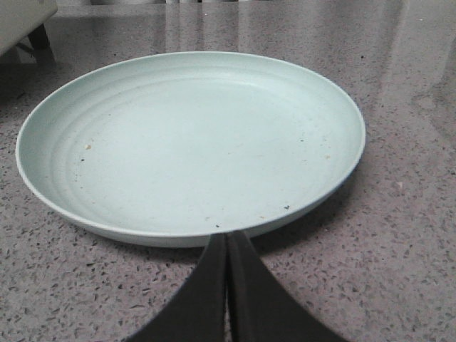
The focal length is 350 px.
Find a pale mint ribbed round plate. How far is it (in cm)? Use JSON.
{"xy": [192, 143], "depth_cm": 23.3}
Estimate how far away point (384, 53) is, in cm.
36.7
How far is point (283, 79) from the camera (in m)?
0.275
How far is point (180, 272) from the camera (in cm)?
15.8
